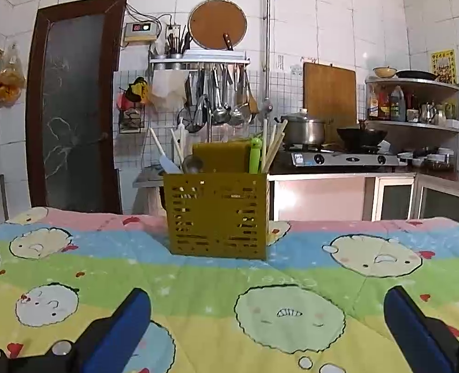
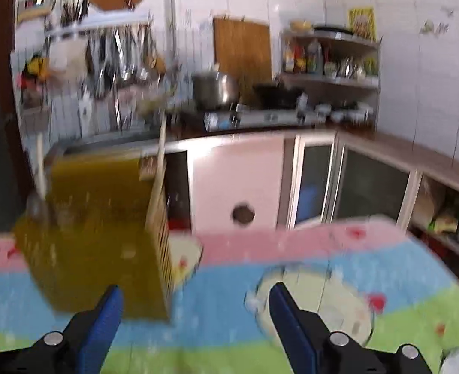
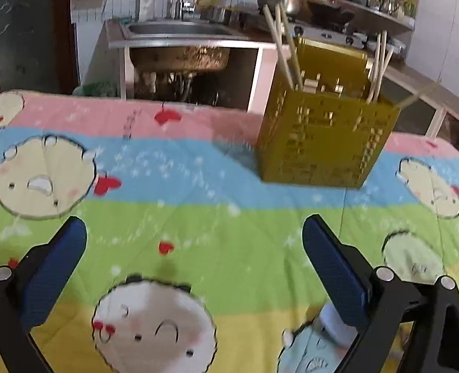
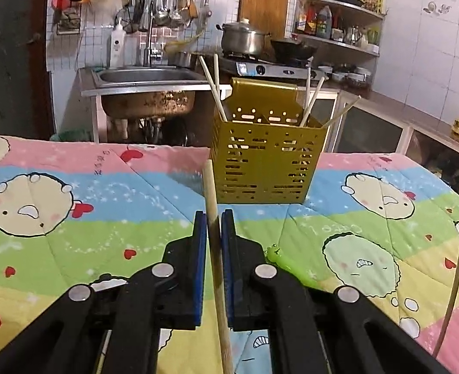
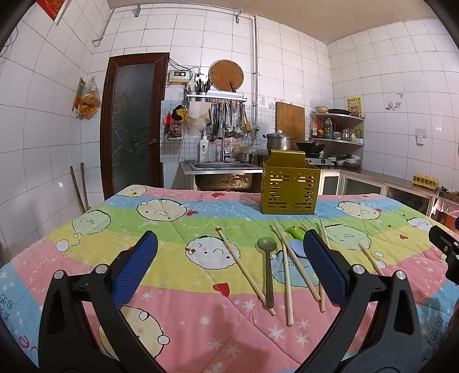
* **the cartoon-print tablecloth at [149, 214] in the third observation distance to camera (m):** 0.25
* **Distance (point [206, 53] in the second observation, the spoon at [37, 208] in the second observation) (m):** 1.56
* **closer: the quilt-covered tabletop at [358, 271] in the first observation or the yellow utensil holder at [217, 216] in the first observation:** quilt-covered tabletop
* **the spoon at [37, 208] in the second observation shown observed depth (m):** 0.23
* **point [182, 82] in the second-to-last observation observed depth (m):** 1.06
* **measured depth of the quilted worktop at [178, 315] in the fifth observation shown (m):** 0.15
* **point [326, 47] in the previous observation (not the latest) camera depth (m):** 2.04
